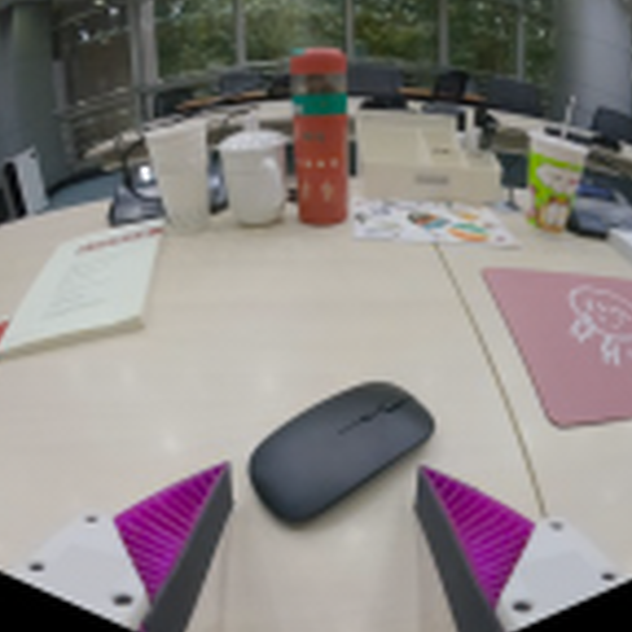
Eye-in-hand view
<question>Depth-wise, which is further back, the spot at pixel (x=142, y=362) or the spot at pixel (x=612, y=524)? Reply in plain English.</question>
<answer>Out of the spot at pixel (x=142, y=362) and the spot at pixel (x=612, y=524), the one further from the camera is the spot at pixel (x=142, y=362).</answer>
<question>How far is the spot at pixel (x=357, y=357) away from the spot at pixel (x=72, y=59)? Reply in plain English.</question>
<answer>A straight line from the spot at pixel (x=357, y=357) to the spot at pixel (x=72, y=59) would be 5915 mm long.</answer>
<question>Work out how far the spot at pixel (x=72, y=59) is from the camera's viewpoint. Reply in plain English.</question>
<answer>The spot at pixel (x=72, y=59) lies at roughly 3484 mm from the camera.</answer>
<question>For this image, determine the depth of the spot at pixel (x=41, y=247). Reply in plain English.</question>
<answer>The estimated depth of the spot at pixel (x=41, y=247) from the camera is 513 mm.</answer>
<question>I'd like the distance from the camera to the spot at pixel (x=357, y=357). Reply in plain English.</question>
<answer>Looking through the camera, the spot at pixel (x=357, y=357) is about 282 mm away.</answer>
